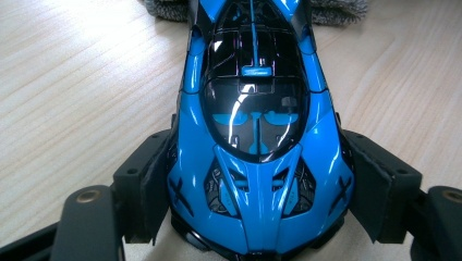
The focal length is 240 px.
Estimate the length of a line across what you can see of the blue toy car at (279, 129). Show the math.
True span ≈ 5.7 cm
Edge pixels: (172, 129), (340, 129)
Span in pixels = 340 - 172 = 168 px
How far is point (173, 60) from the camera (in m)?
0.142
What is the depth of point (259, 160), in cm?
7.4
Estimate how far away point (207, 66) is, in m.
0.088
